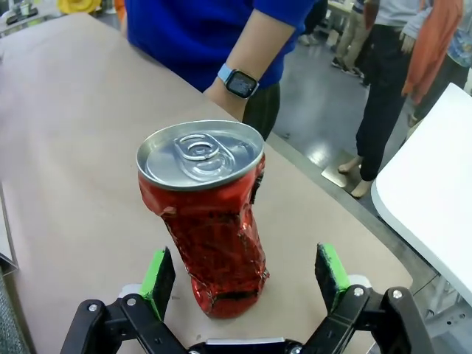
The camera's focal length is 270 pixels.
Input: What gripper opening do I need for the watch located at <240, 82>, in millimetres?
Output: Somewhere near 33mm.
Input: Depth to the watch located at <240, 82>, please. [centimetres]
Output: 35.5cm or so.
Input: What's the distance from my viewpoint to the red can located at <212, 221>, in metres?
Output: About 0.106m from the camera.
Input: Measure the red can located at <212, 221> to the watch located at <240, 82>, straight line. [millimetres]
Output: About 294mm apart.
